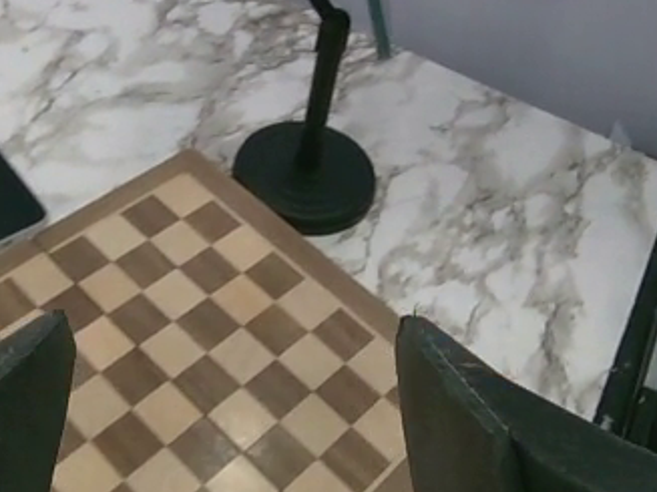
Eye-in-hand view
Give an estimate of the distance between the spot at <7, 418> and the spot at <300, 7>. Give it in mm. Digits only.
716
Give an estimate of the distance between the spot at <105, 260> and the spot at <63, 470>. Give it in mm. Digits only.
145
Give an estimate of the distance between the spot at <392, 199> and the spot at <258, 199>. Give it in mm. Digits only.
112
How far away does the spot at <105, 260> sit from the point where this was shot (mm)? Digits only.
507
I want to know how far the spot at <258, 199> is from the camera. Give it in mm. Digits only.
579
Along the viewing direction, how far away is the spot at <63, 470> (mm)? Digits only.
414
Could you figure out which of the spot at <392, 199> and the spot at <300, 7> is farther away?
spot at <300, 7>
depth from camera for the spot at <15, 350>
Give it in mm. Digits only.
121
